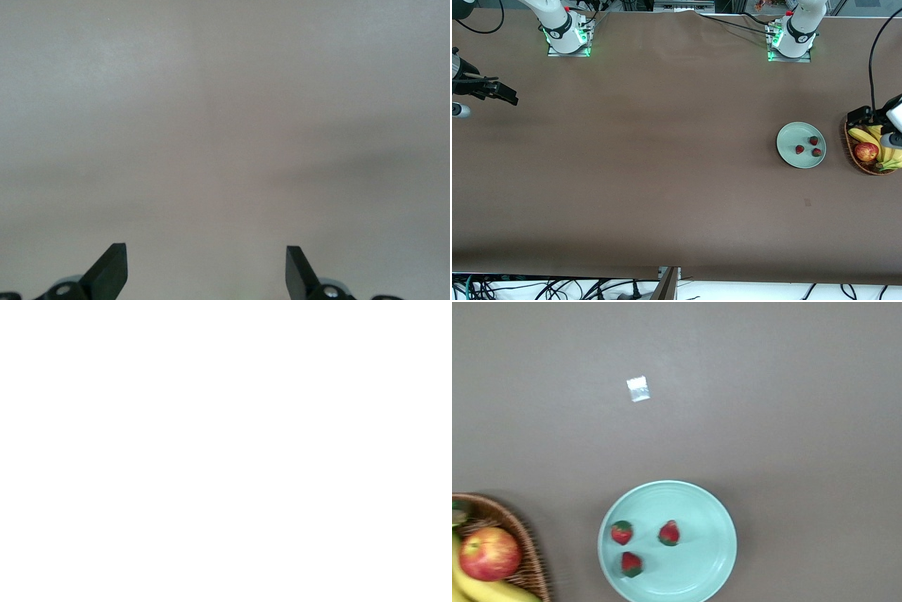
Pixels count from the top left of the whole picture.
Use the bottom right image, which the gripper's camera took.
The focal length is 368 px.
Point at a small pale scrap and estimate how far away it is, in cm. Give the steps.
Location: (637, 388)
Opposite edges: (635, 378), (642, 401)
Span in the image = √((642 − 635)² + (401 − 378)²) = 24 px
Physical span ≈ 3.2 cm
Distance from the camera = focal length × physical span ÷ span in the image = 368 × 3.2 ÷ 24 = 49.1 cm
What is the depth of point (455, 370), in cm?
50.2
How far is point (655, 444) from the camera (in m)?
0.52
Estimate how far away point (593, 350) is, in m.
0.50
